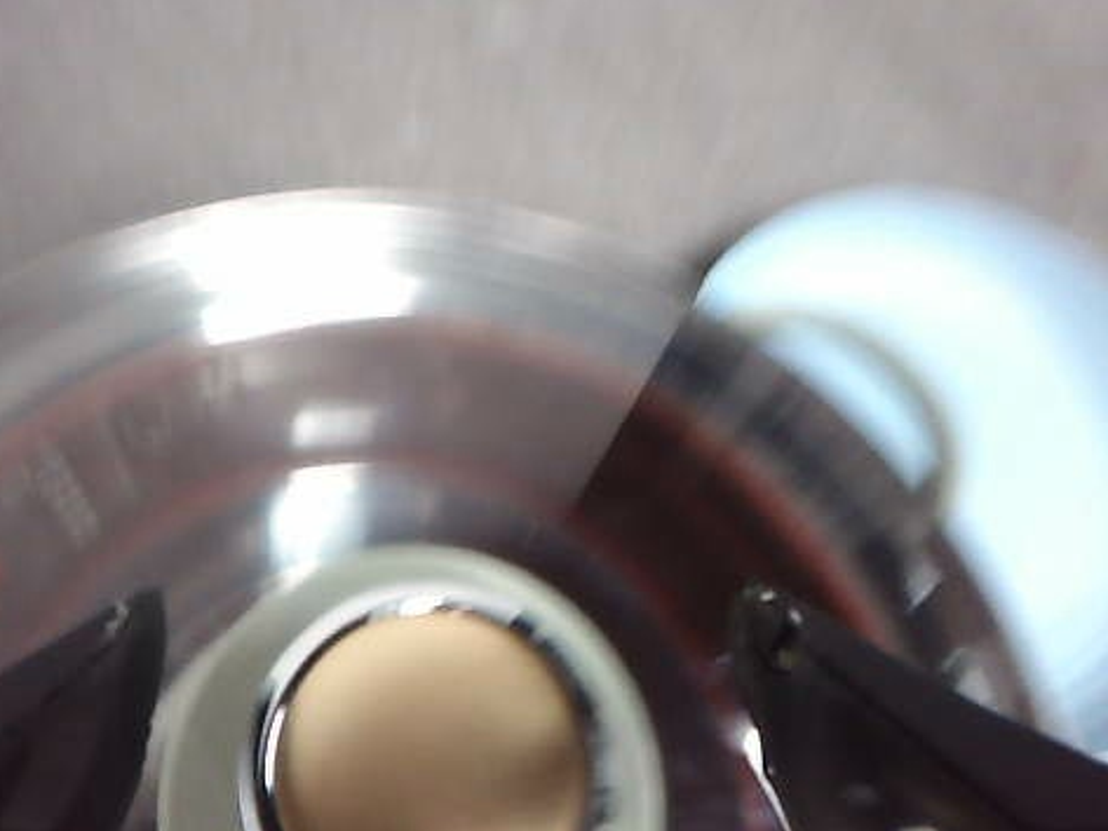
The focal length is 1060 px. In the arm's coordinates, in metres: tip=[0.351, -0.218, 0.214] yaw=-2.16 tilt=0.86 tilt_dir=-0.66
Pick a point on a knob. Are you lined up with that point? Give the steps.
Knob: at (423, 768)
Where the gripper would land if lowered straight down: (447, 635)
Gap right in the image ≈ -0.003 m
Gap up in the image ≈ -0.017 m
Image right, in the arm's axes = (cos(yaw), sin(yaw)) = (cos(-2.16), sin(-2.16)) = (-0.556, -0.831)
Image up, in the arm's axes = (-sin(yaw), cos(yaw)) = (0.831, -0.556)
Move = gap right × image right + gap up × image up = -0.003 × (-0.556, -0.831) + (-0.017) × (0.831, -0.556) = (-0.012, 0.012) m
New position = tip + move = (0.351, -0.218) + (-0.012, 0.012) = (0.339, -0.206) m
Distance to move = √((-0.012)² + 0.012²) = 0.017 m
Lined up (within 0.02 m)? 0.017 < 0.02, so yes
